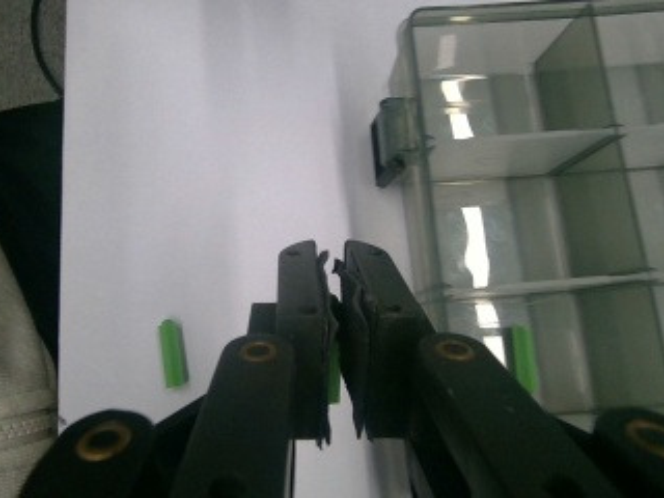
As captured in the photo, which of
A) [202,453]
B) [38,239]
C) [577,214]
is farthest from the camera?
[38,239]

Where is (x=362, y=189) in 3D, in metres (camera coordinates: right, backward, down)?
(0.012, -0.189, -0.025)

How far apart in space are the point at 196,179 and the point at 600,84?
0.498ft

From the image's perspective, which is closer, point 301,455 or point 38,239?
point 301,455

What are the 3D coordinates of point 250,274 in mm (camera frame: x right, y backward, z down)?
(-33, -179, 10)

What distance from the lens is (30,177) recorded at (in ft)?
0.84

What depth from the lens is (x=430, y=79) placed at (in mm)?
199

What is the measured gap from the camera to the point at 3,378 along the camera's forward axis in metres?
0.18

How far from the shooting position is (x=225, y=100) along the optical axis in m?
0.19

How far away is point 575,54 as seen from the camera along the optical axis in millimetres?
173

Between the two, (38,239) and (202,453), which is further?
(38,239)

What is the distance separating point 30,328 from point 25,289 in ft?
0.14

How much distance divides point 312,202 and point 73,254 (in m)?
0.10

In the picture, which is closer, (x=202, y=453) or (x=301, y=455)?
(x=202, y=453)

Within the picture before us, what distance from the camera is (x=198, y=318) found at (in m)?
0.17

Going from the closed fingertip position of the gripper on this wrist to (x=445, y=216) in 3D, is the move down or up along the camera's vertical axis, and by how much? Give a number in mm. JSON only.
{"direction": "up", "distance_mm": 20}

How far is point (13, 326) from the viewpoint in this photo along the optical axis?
0.20 meters

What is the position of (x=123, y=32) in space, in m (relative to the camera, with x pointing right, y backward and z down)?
(-0.093, -0.192, -0.096)

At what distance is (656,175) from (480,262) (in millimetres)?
85

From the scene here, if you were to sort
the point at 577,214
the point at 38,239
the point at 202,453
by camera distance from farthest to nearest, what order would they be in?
1. the point at 38,239
2. the point at 577,214
3. the point at 202,453

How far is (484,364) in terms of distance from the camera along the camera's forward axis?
0.06 meters

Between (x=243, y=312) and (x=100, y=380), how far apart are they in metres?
0.06

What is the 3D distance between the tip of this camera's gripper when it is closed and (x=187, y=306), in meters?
0.09

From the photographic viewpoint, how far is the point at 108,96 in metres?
0.19

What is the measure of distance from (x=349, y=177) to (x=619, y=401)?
12.7 cm

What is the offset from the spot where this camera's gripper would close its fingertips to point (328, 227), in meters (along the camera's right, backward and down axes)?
(0.000, -0.072, -0.015)

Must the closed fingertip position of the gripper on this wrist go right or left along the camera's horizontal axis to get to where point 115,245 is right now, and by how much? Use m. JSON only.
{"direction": "left", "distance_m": 0.087}
